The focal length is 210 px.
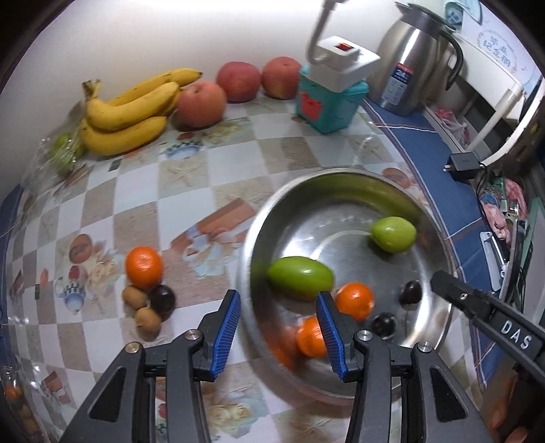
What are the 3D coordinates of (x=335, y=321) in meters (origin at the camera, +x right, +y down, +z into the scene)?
(0.025, 0.035, 0.082)

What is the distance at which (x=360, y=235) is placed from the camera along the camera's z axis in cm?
22.0

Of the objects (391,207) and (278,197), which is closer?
(278,197)

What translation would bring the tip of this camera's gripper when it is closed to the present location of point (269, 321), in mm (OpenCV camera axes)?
(-5, 35, 39)

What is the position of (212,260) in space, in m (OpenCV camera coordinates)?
(-0.062, 0.020, 0.198)

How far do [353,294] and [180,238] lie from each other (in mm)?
177

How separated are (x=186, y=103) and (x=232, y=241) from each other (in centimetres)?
19.9

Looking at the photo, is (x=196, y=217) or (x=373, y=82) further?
(x=373, y=82)

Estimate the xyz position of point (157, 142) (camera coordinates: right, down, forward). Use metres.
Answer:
(-0.174, -0.143, 0.248)

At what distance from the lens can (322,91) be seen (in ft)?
0.69

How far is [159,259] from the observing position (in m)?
0.17

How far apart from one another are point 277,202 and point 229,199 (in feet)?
0.20

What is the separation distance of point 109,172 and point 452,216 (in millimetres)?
537

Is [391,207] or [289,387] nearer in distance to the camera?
[289,387]

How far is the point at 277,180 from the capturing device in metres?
0.23

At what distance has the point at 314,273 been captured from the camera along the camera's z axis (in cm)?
16.9

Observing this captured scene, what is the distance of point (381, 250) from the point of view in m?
0.22

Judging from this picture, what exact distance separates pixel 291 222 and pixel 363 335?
0.15 m

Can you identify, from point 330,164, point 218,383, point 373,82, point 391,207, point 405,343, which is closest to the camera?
point 218,383

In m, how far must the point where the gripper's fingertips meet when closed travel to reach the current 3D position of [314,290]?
0.05

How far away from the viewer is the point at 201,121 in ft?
0.79

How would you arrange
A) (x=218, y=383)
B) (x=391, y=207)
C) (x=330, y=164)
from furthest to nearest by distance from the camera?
(x=330, y=164), (x=391, y=207), (x=218, y=383)

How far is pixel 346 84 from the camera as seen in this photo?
184mm

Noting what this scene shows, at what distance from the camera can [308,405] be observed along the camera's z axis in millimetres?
154

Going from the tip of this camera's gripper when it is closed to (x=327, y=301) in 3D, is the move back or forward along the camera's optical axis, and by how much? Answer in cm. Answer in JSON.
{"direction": "back", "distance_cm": 3.3}

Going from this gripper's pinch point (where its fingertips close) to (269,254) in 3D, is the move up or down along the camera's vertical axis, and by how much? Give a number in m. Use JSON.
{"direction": "up", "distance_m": 0.021}

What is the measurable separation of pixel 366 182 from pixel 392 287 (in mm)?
121
